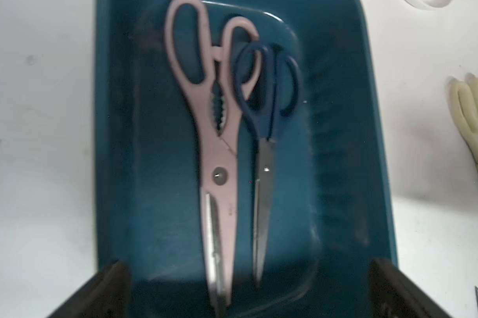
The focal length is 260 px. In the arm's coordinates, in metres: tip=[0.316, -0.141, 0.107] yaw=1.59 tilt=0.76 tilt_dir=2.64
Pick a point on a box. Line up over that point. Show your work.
Box: at (358, 118)
Spot straight below the gripper: (191, 223)
Offset right in the image: about 0.101 m
Offset up in the image: about 0.065 m
Image right, in the arm's axes = (cos(yaw), sin(yaw)) = (cos(1.59), sin(1.59)) = (-0.019, 1.000)
Image up, in the arm's axes = (-sin(yaw), cos(yaw)) = (-1.000, -0.019)
Move = offset right * image right + offset up * image up = 0.101 * (-0.019, 1.000) + 0.065 * (-1.000, -0.019) = (-0.067, 0.100) m
Target = tip + move = (0.316, -0.141) + (-0.067, 0.100) = (0.249, -0.041) m
Distance to move = sqrt((-0.067)^2 + 0.100^2) = 0.120 m
Lined up already (within 0.02 m)? 0.120 >= 0.02, so no
